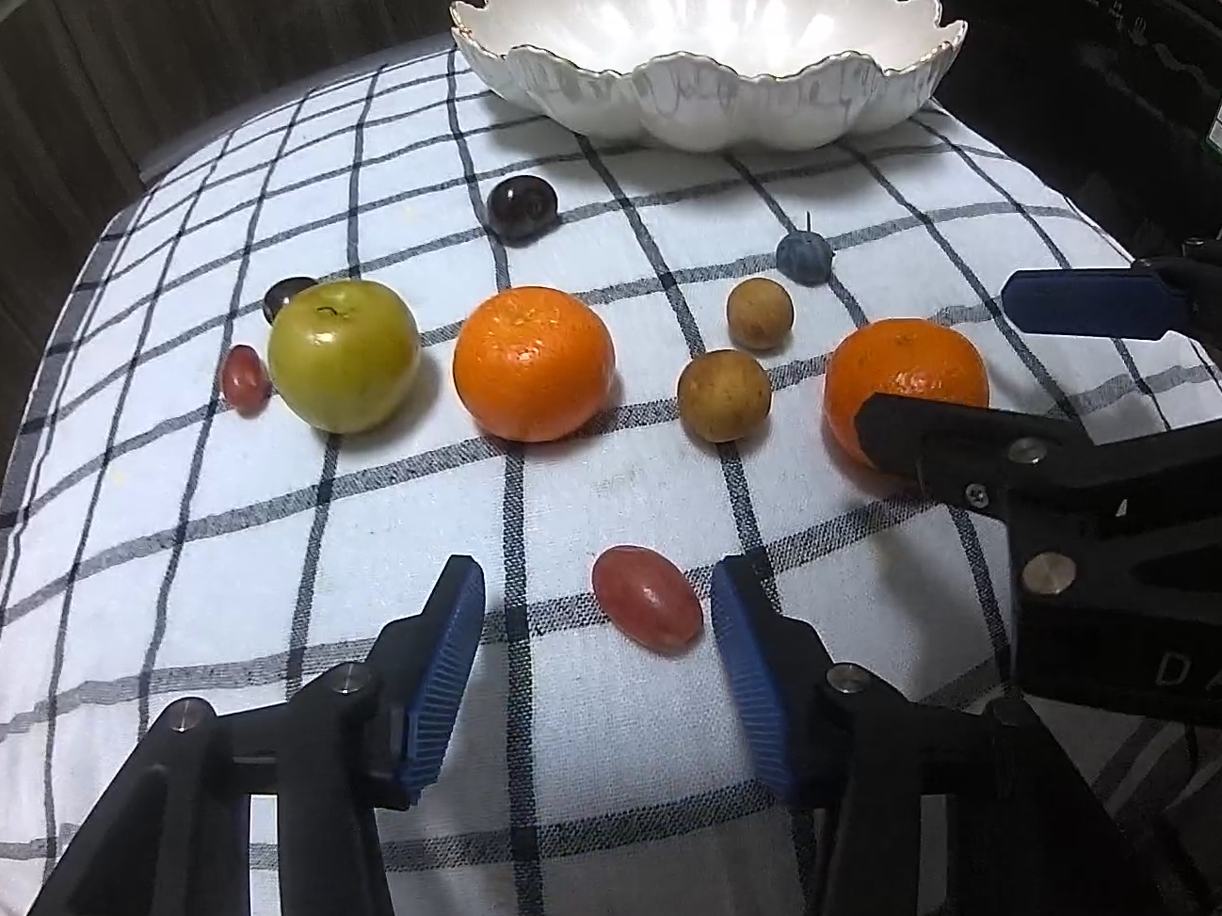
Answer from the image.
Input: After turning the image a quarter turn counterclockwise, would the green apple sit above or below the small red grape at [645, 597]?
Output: below
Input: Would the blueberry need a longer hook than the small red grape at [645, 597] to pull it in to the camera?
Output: yes
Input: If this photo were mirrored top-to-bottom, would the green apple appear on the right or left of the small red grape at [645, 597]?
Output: left
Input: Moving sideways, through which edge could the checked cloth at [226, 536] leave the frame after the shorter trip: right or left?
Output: left
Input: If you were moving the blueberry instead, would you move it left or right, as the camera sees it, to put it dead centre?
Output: left
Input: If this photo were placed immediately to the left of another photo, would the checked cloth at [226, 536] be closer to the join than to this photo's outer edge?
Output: no
